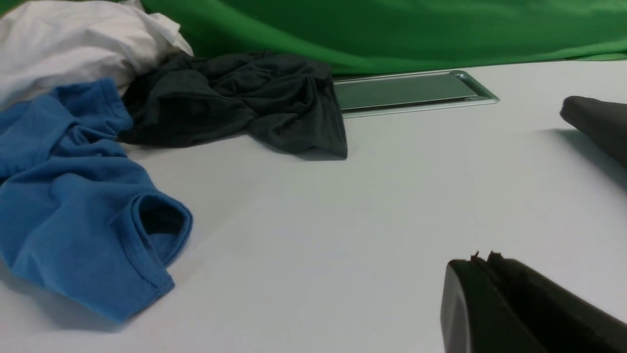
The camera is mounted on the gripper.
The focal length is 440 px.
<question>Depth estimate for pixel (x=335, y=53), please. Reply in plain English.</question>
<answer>Relative to the camera, pixel (x=335, y=53) sits at a depth of 62.2 cm.</answer>
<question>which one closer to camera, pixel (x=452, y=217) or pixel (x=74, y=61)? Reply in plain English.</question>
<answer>Of pixel (x=452, y=217) and pixel (x=74, y=61), nearest the camera position is pixel (x=452, y=217).</answer>
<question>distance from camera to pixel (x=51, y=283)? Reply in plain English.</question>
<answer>The range from the camera to pixel (x=51, y=283) is 30.0 cm.</answer>
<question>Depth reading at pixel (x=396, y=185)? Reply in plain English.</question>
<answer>The picture puts pixel (x=396, y=185) at a depth of 42.3 cm.</answer>
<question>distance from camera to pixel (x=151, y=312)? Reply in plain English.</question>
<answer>Measured from the camera, pixel (x=151, y=312) is 31.1 cm away.</answer>
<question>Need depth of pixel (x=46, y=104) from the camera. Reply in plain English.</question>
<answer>In this image, the depth of pixel (x=46, y=104) is roughly 43.5 cm.</answer>
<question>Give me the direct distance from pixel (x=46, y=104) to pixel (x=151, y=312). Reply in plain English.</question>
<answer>The straight-line distance between pixel (x=46, y=104) and pixel (x=151, y=312) is 25.4 cm.</answer>
